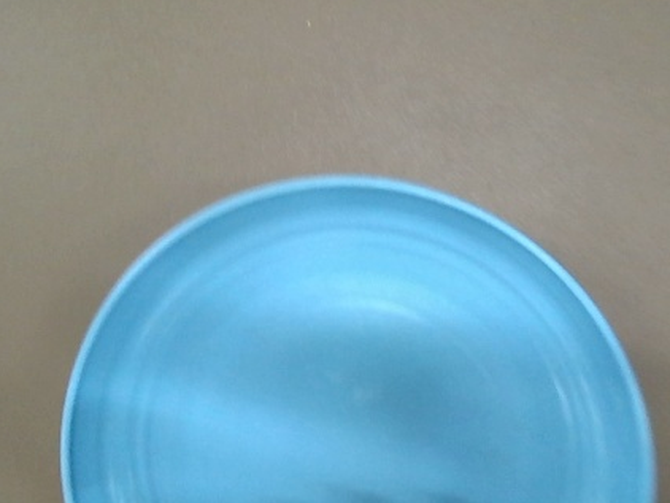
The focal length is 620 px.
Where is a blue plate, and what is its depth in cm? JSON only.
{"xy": [338, 357], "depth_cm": 21.6}
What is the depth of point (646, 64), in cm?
20.3
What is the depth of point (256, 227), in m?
0.20
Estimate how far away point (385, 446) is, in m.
0.22
